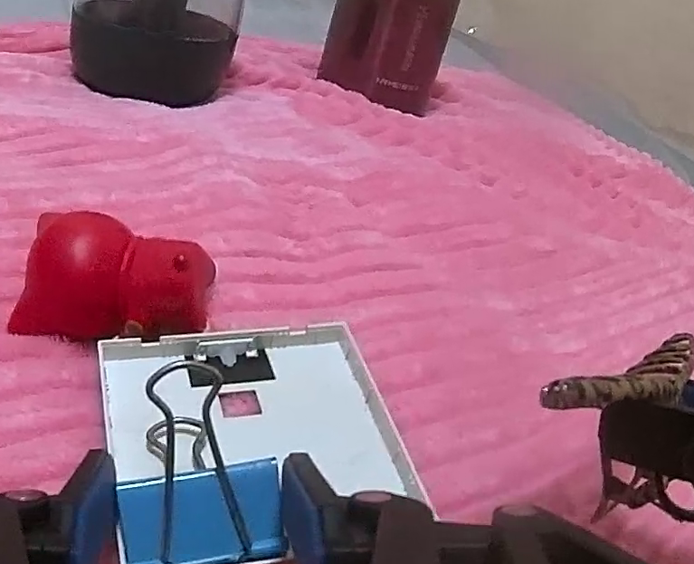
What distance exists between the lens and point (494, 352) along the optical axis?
294 mm

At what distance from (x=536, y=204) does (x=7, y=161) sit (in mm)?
360

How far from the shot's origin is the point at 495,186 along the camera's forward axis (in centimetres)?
49.5

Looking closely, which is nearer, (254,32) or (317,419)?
(317,419)

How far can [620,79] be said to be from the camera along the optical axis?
1.050 meters

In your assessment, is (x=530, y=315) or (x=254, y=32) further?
(x=254, y=32)

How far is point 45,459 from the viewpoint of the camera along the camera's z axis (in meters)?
0.171

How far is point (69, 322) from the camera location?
213 mm

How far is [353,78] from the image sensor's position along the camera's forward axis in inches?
23.56

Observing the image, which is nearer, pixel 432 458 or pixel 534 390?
pixel 432 458

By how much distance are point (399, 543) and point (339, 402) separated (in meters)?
0.119

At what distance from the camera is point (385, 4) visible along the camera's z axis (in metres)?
0.571

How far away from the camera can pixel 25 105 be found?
0.367 meters

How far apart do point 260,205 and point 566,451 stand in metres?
0.181

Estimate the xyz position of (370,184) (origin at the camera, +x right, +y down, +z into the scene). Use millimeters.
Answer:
(15, -58, 405)

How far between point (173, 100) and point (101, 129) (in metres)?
0.097

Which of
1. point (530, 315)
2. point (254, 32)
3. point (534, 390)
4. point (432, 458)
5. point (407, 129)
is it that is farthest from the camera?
point (254, 32)

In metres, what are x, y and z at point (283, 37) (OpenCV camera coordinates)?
(-0.067, -0.292, 0.774)

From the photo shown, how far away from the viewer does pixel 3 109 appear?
1.130ft

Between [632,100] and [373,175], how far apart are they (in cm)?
81.3

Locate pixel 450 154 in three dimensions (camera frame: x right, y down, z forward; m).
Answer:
(0.083, -0.100, 0.527)

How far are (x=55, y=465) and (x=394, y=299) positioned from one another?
0.556ft

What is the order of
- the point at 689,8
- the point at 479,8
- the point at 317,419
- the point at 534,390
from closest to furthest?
the point at 317,419 → the point at 534,390 → the point at 689,8 → the point at 479,8
